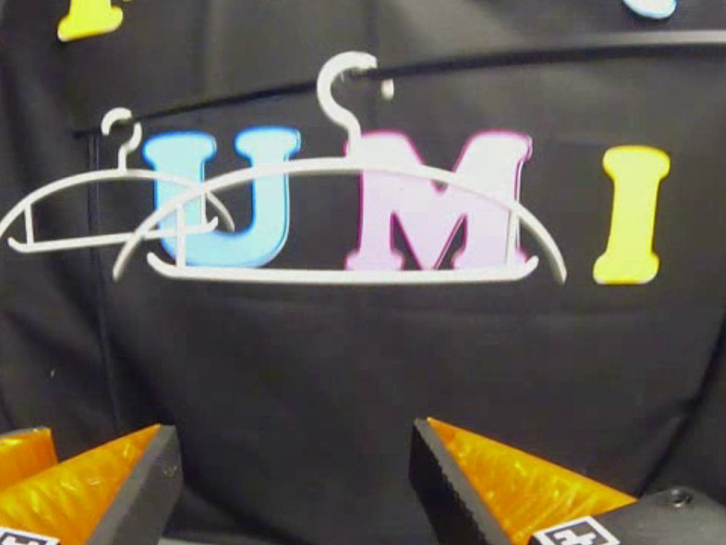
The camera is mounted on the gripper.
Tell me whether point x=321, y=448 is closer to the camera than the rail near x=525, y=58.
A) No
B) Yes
A)

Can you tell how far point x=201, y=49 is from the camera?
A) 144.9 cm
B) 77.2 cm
B)

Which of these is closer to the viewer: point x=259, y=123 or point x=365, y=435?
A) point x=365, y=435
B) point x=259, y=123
B)

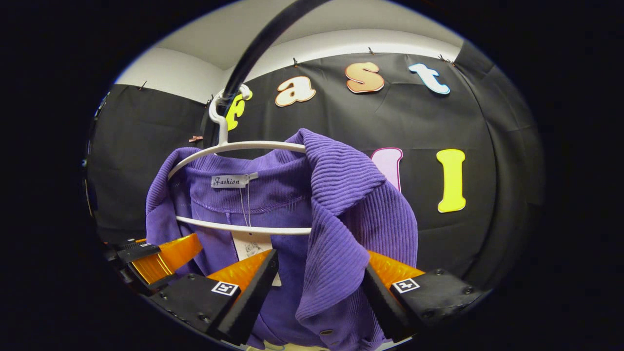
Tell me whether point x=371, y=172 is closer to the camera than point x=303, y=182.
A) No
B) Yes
B)

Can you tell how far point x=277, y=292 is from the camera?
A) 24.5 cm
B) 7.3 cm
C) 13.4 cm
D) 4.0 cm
C)

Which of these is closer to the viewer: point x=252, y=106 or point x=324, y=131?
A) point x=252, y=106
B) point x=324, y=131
B)

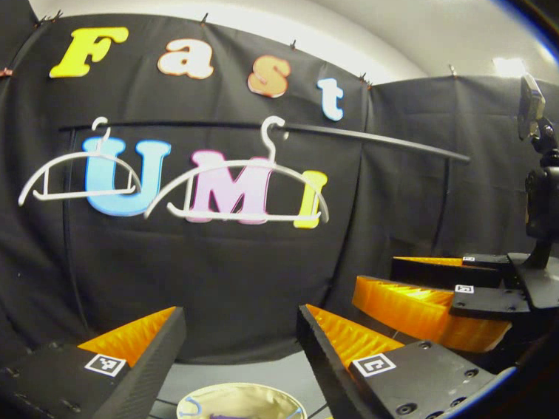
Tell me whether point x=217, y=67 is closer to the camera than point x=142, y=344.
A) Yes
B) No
B)

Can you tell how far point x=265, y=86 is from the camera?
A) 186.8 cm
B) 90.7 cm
B)

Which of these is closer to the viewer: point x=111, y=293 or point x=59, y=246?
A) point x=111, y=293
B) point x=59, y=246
B)

